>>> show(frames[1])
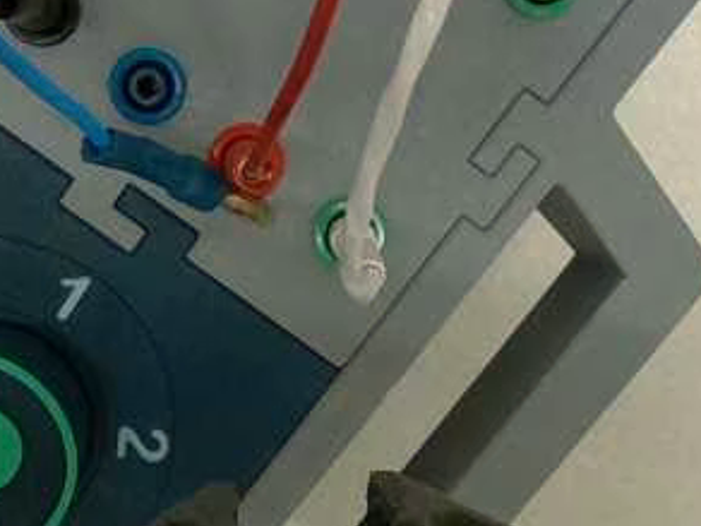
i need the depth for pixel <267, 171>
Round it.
18 cm.
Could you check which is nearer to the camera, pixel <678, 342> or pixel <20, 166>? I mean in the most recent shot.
Pixel <20, 166>.
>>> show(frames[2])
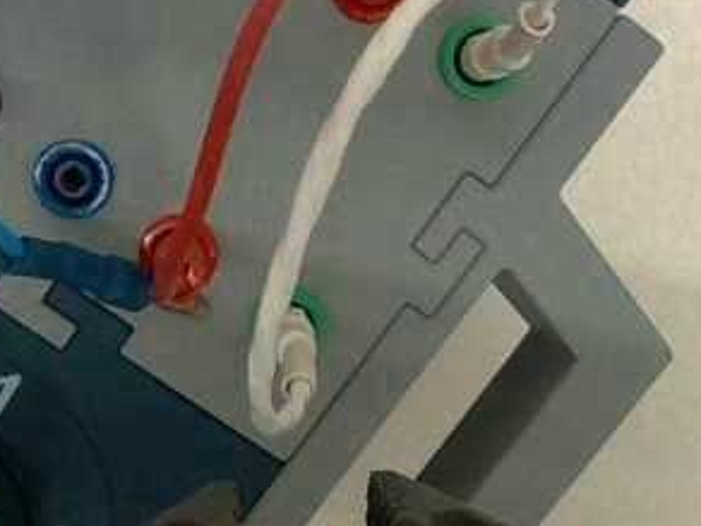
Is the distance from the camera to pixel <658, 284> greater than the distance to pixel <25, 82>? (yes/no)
Yes.
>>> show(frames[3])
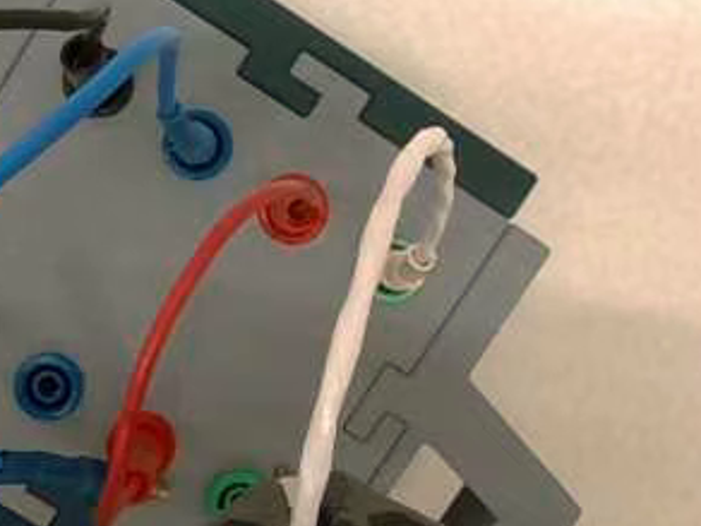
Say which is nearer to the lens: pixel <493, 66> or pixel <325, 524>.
Pixel <325, 524>.
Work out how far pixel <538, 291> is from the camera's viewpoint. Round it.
30 cm.
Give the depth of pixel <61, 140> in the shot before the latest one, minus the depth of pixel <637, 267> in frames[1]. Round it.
-3 cm.
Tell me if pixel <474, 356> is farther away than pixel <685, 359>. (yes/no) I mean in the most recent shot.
No.
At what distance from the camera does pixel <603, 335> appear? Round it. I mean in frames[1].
20 cm.
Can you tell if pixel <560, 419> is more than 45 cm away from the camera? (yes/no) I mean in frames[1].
No.
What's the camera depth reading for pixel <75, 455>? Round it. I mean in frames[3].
20 cm.
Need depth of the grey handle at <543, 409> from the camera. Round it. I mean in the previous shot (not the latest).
19 cm.
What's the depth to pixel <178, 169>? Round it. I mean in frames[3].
20 cm.
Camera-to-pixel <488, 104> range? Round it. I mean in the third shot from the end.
19 cm.
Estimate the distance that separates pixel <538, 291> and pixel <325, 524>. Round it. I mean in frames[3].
19 cm.
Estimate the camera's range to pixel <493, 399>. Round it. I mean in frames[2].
20 cm.
